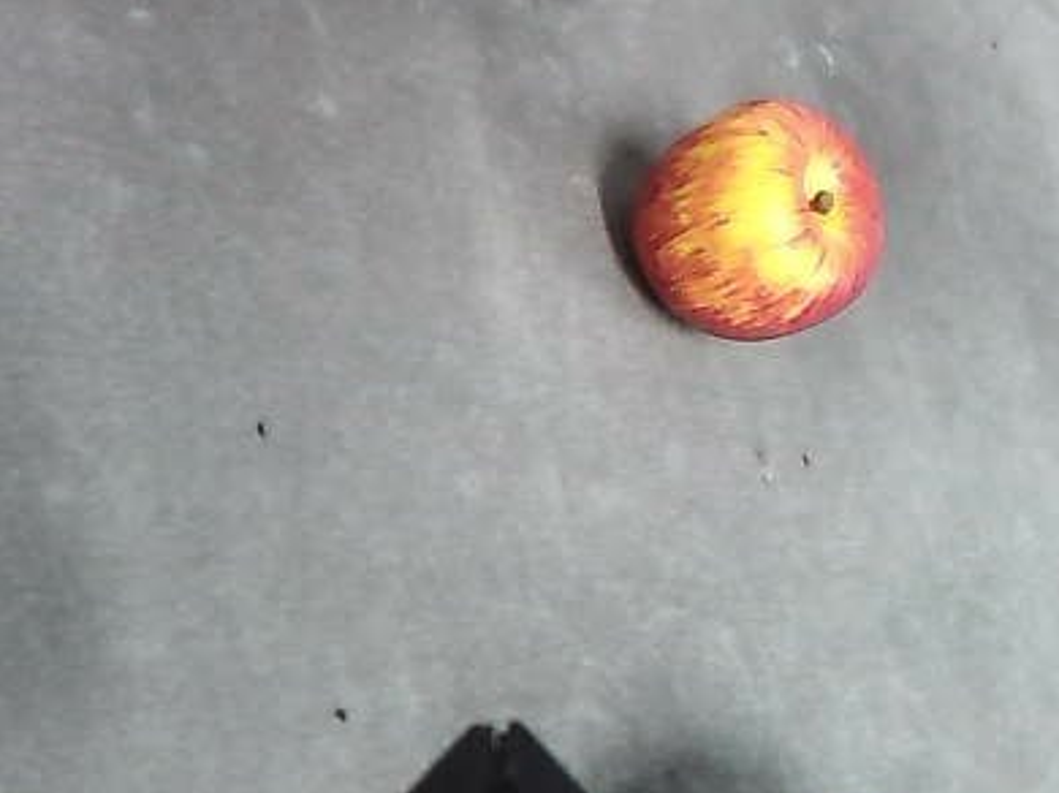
If the robot turns its camera a little to the left, does the apple move toward the middle of the view? No.
Would the apple mostly fit inside a crop of the image's right half? Yes.
